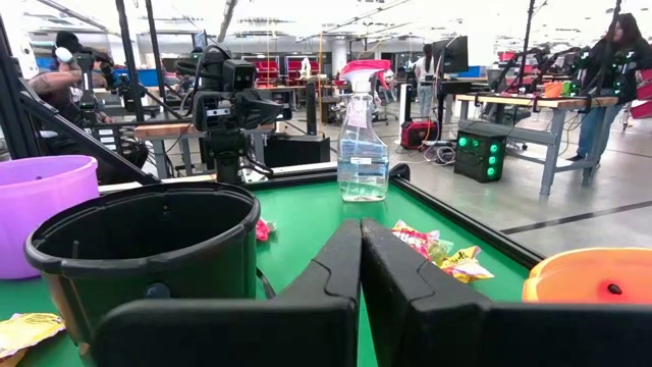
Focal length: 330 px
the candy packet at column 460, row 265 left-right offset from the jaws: 15.0cm to the right.
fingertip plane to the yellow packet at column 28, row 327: 16.0cm.
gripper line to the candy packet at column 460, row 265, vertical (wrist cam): 17.6cm down.
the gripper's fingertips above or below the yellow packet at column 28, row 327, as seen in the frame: Above.
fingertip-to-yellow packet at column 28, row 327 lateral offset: 30.7cm to the left.
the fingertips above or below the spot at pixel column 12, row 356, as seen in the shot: Above.
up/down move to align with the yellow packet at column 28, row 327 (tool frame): 19.6cm down.
